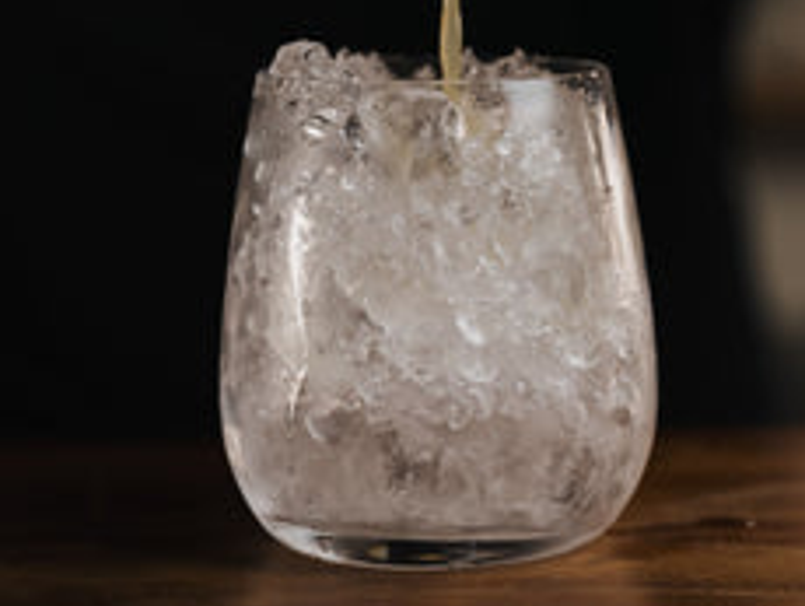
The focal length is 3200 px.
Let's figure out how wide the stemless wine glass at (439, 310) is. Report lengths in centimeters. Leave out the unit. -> 8.4
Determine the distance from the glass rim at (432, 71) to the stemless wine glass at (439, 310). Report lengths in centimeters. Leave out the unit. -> 6.7
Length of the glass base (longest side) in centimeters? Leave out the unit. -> 6.3
